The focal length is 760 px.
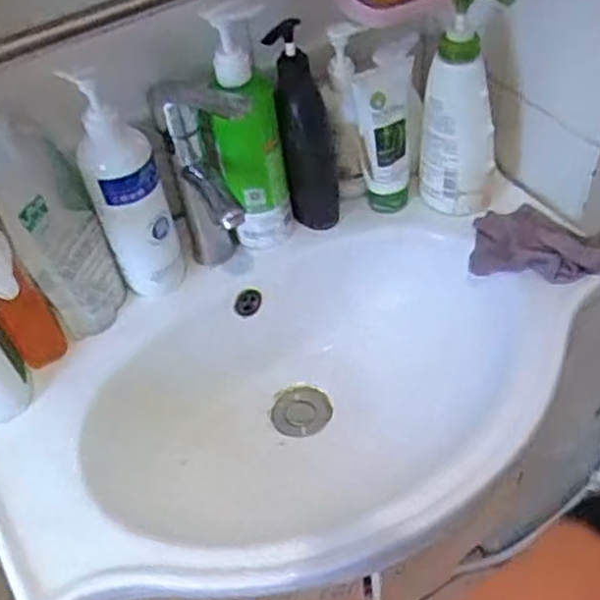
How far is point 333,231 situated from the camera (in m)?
0.839

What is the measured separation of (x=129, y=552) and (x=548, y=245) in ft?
1.585

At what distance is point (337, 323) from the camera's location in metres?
0.857

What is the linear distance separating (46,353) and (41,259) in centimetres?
11.3

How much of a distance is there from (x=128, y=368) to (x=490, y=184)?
0.422m

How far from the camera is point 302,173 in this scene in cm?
80.2

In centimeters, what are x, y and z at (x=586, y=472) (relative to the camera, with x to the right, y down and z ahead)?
(50.6, 30.7, 131.2)

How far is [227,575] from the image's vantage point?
0.577 meters

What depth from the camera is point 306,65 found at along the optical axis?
0.749 meters

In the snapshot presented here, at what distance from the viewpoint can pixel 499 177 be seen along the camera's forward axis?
0.806 metres

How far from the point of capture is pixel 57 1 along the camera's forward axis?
65.3cm

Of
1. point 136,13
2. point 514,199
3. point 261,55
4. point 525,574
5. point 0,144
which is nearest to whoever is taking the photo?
point 525,574

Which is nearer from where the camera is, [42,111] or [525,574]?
[525,574]

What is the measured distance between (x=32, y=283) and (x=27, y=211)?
0.232 ft

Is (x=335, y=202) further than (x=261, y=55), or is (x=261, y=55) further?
(x=335, y=202)

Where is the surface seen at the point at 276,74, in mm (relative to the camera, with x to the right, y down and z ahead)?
(-22, -211, 742)

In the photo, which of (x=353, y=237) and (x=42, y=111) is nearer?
(x=42, y=111)

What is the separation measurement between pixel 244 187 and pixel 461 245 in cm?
24.6

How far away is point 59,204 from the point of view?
0.713 meters

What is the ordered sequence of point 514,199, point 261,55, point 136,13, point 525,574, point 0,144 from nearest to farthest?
point 525,574
point 136,13
point 0,144
point 261,55
point 514,199

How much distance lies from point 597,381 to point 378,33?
715 mm

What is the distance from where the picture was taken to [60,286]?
2.340 ft

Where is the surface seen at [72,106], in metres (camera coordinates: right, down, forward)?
(-0.209, -0.175, 0.720)
